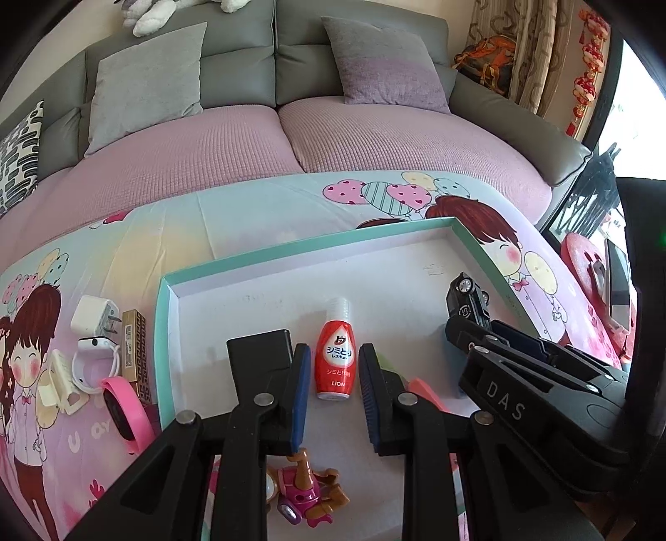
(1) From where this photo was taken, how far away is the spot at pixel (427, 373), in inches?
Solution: 7.0
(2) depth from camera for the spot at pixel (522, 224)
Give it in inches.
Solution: 12.1
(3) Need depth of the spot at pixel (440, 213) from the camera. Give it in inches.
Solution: 11.6
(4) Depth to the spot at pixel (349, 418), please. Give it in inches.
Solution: 6.2
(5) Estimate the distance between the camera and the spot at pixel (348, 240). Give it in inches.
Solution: 8.8
